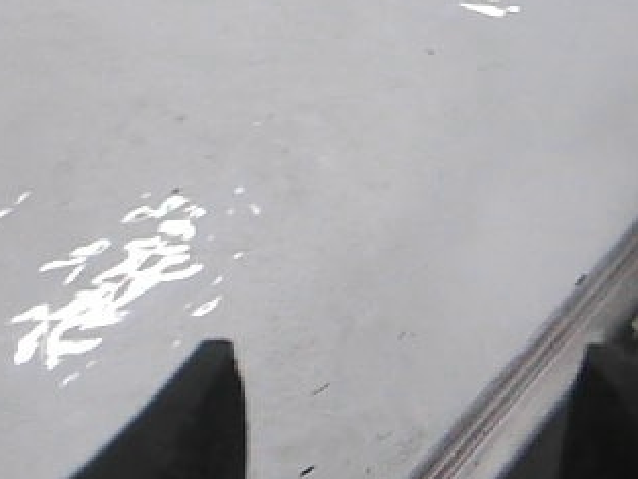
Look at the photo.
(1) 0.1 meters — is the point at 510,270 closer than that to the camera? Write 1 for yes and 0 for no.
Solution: 0
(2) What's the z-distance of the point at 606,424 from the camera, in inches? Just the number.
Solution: 3.7
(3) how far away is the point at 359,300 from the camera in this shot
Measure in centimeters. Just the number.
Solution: 25.8
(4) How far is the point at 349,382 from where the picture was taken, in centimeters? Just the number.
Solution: 25.3
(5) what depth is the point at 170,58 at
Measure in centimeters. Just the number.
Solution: 23.7
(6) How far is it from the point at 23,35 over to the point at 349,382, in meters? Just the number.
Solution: 0.111
